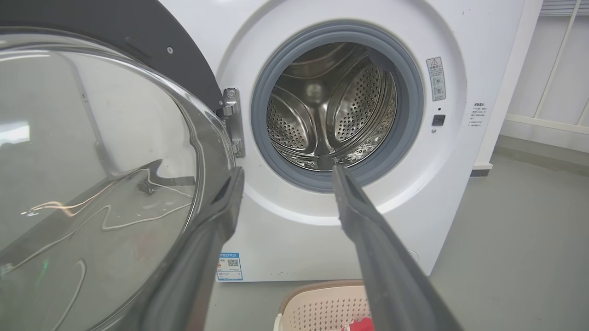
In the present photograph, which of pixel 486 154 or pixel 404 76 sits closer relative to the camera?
pixel 404 76

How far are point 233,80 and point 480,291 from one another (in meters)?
0.86

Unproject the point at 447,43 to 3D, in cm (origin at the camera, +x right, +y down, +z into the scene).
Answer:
(27.3, -20.5, 38.6)

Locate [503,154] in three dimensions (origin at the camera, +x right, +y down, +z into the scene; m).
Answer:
(1.395, -0.033, 1.434)

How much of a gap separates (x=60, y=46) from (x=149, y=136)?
110 mm

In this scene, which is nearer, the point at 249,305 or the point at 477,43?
the point at 477,43

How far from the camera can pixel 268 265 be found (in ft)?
1.97

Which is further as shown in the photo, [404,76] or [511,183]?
[511,183]

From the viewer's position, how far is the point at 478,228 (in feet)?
2.78

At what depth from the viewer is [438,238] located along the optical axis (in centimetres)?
56.9

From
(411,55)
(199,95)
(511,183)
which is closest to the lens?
(199,95)

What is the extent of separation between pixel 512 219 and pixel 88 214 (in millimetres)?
1299

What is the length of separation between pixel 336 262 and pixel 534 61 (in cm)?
178.8

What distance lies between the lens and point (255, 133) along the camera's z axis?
0.46 meters

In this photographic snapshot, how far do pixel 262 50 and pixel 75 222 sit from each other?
1.166 ft

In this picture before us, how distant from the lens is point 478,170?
1159 millimetres

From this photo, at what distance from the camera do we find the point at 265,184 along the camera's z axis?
51.2 centimetres

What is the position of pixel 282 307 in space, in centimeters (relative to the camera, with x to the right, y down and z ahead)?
(-1.9, 29.2, 44.0)

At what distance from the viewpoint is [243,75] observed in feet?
1.37

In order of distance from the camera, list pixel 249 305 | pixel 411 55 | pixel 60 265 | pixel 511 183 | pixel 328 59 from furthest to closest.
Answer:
pixel 511 183 → pixel 328 59 → pixel 249 305 → pixel 411 55 → pixel 60 265

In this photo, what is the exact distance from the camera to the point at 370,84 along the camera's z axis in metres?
0.79

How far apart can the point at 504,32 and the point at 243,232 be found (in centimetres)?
65.0

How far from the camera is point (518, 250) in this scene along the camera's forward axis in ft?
2.43
